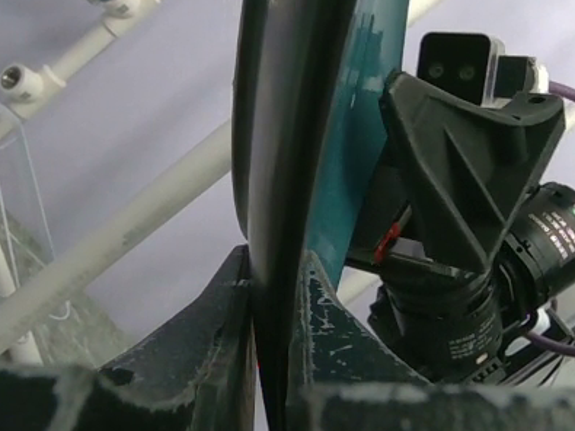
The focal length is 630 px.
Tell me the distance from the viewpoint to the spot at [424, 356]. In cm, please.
33.5 cm.
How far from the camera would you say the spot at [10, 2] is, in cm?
Depth: 77.0 cm.
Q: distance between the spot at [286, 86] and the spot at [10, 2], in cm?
Just about 79.8 cm.
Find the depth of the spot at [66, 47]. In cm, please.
The depth is 78.4 cm.
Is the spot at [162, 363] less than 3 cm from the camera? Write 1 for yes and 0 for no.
0
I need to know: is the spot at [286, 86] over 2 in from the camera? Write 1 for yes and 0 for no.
1
